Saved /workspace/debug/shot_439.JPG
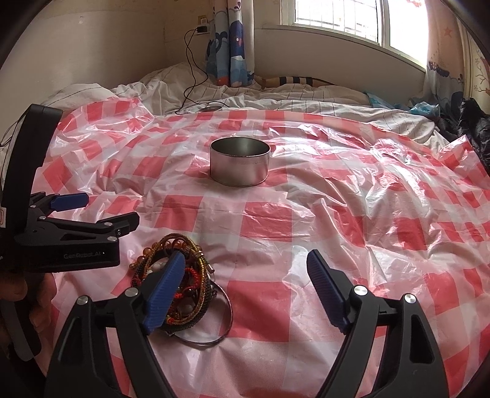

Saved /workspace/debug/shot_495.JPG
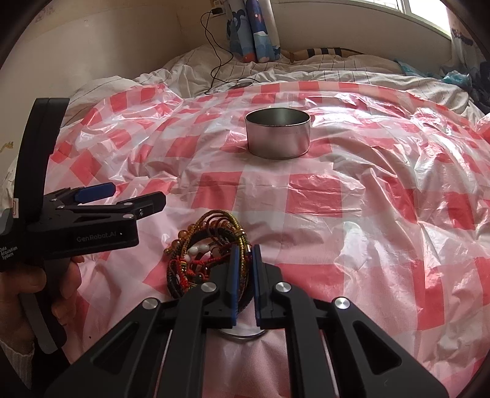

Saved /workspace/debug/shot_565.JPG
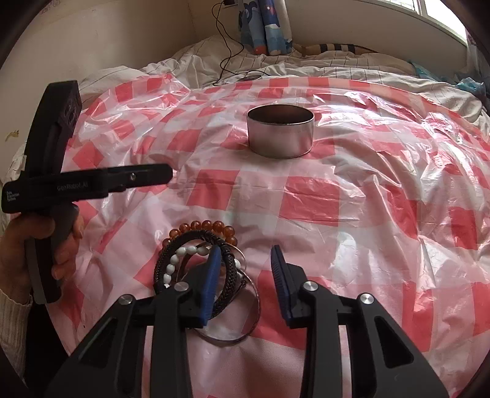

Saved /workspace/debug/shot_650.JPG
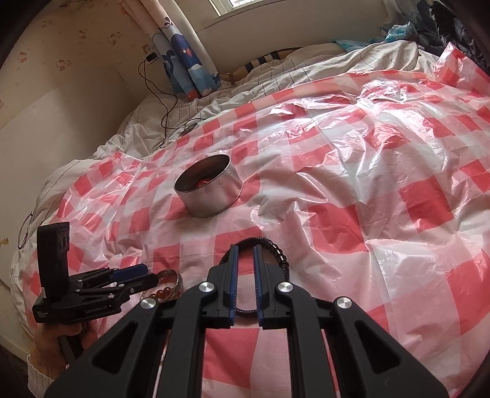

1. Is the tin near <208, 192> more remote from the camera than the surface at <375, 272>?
yes
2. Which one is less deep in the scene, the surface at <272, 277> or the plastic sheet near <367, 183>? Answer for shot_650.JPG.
the surface at <272, 277>
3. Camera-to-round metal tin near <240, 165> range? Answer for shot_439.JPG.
about 10.6 inches
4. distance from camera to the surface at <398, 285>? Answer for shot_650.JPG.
about 3.8 inches
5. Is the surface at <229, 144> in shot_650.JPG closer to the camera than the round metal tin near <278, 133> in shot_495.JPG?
no
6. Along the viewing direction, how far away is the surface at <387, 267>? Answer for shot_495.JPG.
about 4.2 inches
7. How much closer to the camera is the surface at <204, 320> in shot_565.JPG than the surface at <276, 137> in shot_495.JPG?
6.7 inches
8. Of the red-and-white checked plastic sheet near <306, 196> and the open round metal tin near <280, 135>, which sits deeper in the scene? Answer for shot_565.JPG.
the open round metal tin
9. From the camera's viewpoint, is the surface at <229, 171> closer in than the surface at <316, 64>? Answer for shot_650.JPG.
yes
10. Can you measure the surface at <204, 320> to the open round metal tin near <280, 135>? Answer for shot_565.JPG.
about 8.5 inches
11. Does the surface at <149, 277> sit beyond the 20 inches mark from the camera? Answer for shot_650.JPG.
no
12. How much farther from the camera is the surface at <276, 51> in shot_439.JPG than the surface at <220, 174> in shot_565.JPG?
22.3 inches
